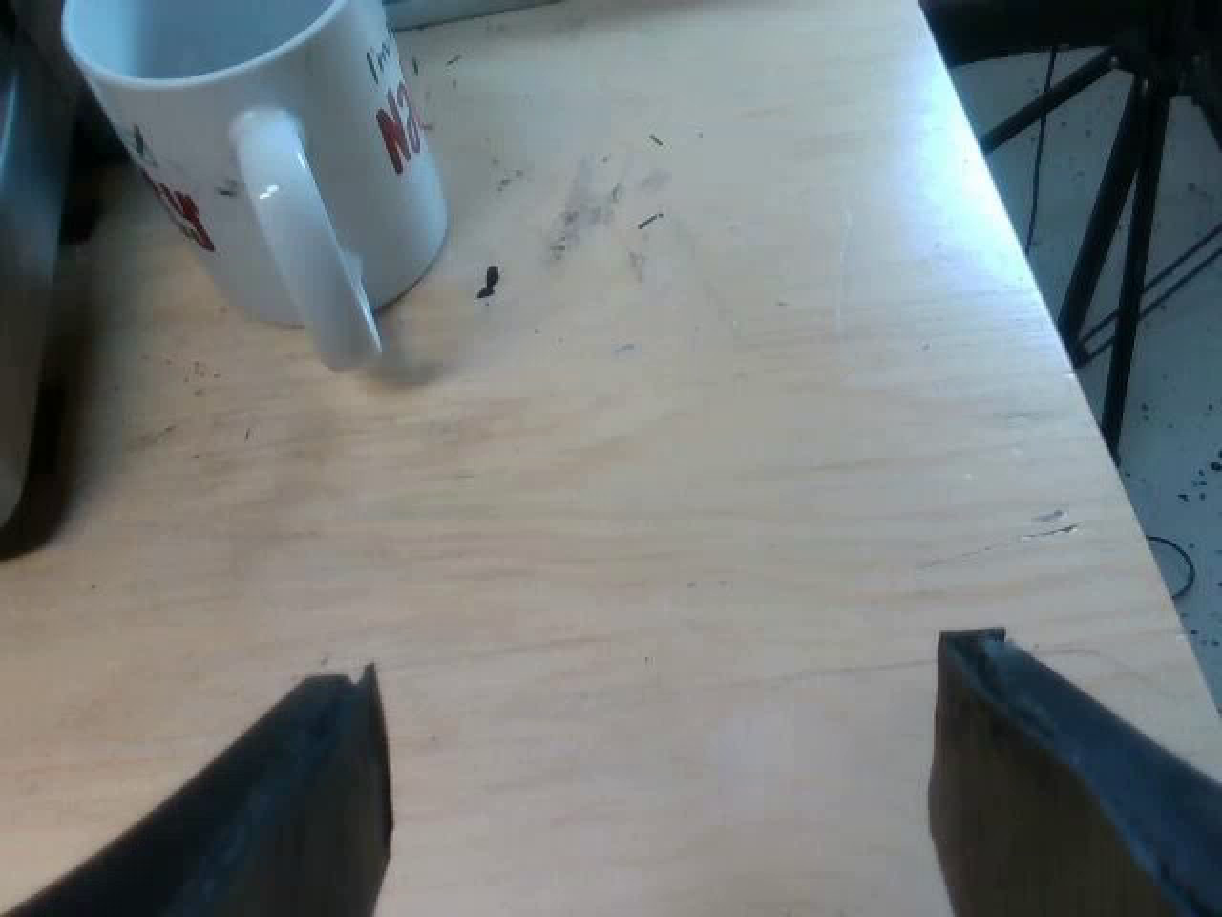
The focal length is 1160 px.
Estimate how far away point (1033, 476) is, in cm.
31.7
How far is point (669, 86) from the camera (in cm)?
41.7
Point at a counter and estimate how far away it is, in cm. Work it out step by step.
Pixel: (726, 442)
Edges: (63, 458), (1108, 458)
Span in pixels = 1108 - 63 = 1045 px
Actual span ≈ 30.2 cm
Distance from the camera = focal length * actual span / span in pixels = 1160 * 30.2 / 1045 = 33.5 cm
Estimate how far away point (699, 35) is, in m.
0.429
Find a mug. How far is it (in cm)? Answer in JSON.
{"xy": [249, 153], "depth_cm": 29.5}
